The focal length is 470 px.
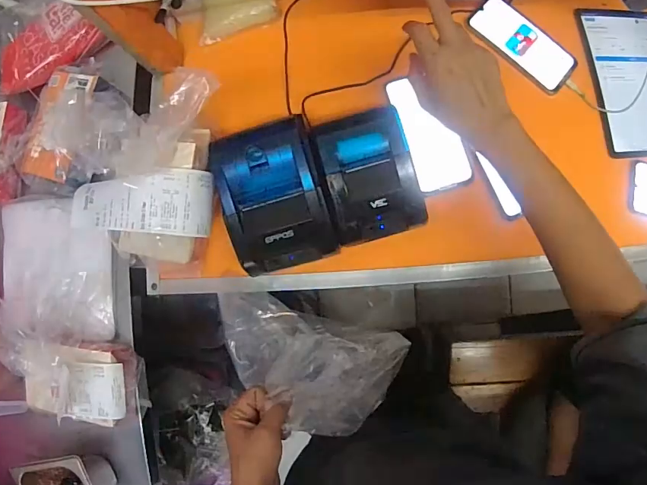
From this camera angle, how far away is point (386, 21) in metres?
0.622

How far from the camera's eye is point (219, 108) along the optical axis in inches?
25.12

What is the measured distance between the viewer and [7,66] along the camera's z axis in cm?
62.4

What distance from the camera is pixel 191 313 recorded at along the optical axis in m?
1.236

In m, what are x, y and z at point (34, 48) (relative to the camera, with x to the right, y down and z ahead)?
(-0.544, -0.349, 0.696)

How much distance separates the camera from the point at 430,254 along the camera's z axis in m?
0.846

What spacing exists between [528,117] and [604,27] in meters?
0.224

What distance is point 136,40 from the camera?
22.79 inches

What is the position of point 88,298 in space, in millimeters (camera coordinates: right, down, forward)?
(-342, 85, 619)

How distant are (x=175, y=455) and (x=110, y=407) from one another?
0.447m

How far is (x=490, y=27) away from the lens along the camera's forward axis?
1.984 ft

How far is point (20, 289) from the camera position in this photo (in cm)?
65.1

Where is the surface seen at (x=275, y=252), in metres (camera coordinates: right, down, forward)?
(-0.059, 0.012, 0.572)

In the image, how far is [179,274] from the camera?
63.1 cm
